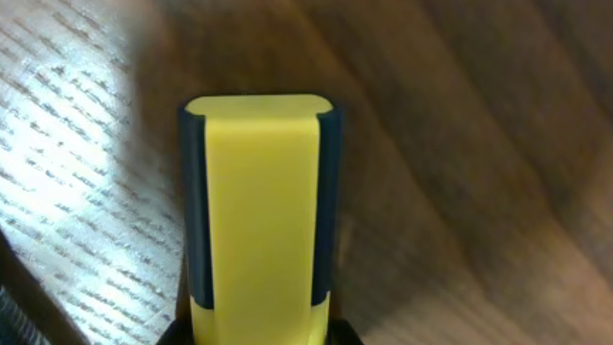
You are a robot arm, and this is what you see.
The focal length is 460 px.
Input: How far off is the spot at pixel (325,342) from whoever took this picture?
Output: 8.4 centimeters.
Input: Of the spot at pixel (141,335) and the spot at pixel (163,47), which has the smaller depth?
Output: The spot at pixel (163,47).
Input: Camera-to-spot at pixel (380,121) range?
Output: 7.9 centimeters.
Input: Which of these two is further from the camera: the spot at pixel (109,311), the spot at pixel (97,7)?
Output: The spot at pixel (109,311).
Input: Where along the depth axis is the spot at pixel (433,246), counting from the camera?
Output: 9.2 centimeters.
